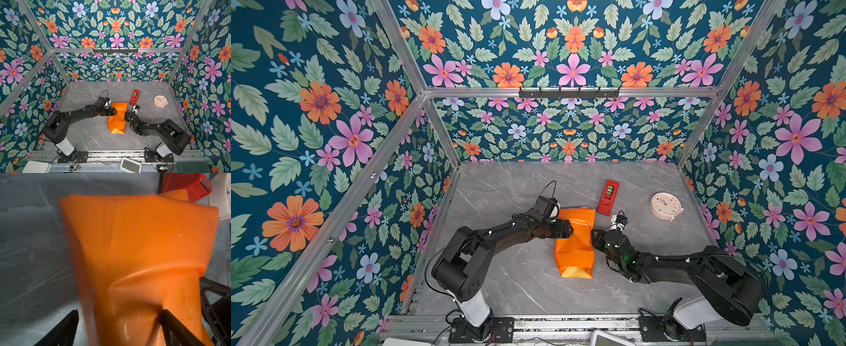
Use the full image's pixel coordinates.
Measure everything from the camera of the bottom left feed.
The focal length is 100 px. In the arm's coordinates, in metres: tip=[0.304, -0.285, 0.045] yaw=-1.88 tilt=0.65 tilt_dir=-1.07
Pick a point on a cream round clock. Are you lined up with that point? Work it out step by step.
Cream round clock: pixel (224, 195)
Spot straight below the gripper: (119, 316)
Gap right in the image ≈ 0.354 m
Gap up in the image ≈ 0.225 m
Image right, in the arm's axes = (cos(yaw), sin(yaw)) = (cos(-1.88), sin(-1.88)) = (-0.304, -0.953)
Image up, in the arm's axes = (-sin(yaw), cos(yaw)) = (0.953, -0.304)
Move = gap right · image right + gap up · image up = 0.354 · (-0.304, -0.953) + 0.225 · (0.953, -0.304) = (0.107, -0.406) m
Target = tip + move = (0.304, -0.285) + (0.107, -0.406) = (0.411, -0.691) m
Length of the move = √(0.107² + (-0.406)²) = 0.420 m
Lined up (within 0.02 m)? 0.420 ≥ 0.02, so no
